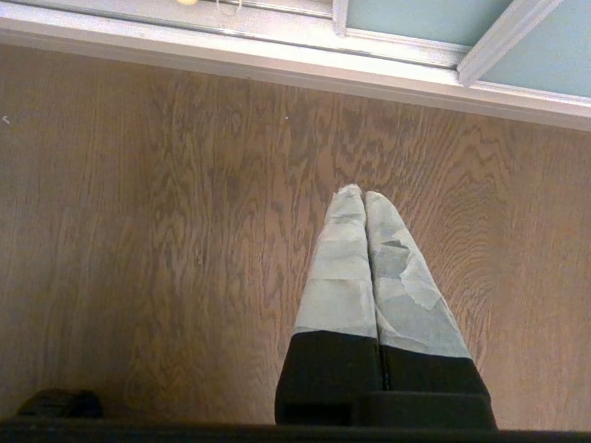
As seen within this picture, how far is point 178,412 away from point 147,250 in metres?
0.260

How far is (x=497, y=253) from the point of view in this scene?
600mm

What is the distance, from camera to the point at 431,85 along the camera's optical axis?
0.523 metres

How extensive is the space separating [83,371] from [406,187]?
0.582 metres

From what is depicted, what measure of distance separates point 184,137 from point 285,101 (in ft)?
0.540

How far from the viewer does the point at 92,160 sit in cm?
62.4

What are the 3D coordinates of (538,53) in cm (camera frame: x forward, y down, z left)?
(39.2, -17.7, -25.5)

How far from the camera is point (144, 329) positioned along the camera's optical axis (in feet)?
2.063

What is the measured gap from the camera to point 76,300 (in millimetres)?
633

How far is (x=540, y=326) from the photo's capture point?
0.600m

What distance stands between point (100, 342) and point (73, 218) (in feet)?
0.646

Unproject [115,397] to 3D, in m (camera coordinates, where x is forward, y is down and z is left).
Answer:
(0.634, 0.278, 0.282)

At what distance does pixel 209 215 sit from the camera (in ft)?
2.028

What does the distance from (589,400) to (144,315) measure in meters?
0.729

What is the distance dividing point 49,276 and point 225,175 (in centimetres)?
31.6

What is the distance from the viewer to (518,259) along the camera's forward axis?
0.598m

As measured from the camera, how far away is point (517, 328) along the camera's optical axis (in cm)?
60.2

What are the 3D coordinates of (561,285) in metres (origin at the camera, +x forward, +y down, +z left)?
(0.596, 0.103, -0.428)
